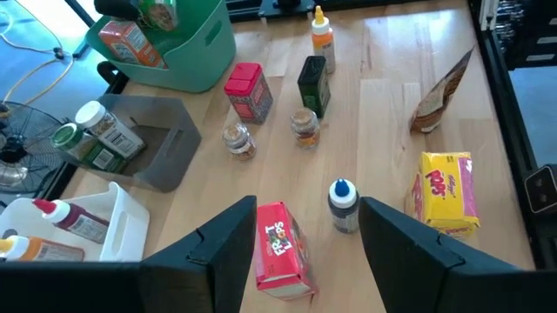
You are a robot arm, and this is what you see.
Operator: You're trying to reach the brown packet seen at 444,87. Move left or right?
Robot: right
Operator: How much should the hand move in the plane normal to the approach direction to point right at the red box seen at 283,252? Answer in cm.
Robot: 0.9 cm to the left, 10.4 cm down
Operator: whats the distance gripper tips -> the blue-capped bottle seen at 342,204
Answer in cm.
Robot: 18.8 cm
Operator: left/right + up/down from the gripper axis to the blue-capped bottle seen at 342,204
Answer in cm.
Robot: 5.2 cm to the right, 8.7 cm down
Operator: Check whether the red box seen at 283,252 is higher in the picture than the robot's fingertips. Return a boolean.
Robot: false
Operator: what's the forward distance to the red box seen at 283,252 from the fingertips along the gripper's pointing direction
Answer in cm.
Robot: 10.5 cm
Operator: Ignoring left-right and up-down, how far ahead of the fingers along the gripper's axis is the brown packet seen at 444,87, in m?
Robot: 0.252 m
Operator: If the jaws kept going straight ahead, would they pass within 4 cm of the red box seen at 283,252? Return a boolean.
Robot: false
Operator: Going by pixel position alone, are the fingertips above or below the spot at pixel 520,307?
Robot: above
